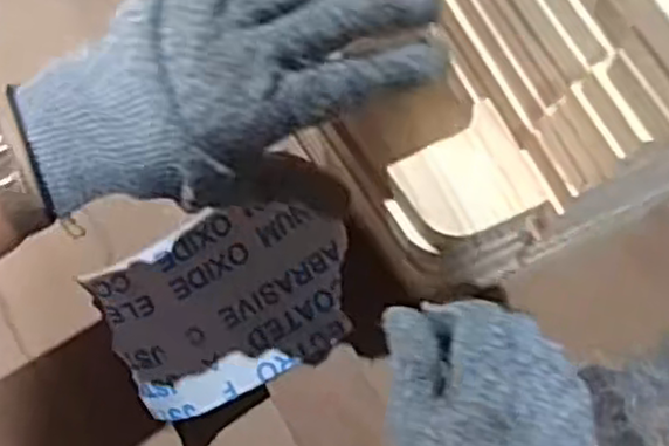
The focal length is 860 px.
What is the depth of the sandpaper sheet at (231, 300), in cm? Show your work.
Edges: (112, 348), (346, 229)
True size ≈ 13.4 cm
Size in the image = √((346 - 112)² + (348 - 229)²) = 263 px
Depth = focal length × true size / size in the image = 860 × 13.4 / 263 = 43.8 cm
